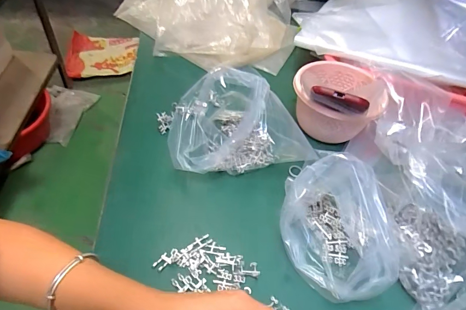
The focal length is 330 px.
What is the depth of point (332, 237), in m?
0.333
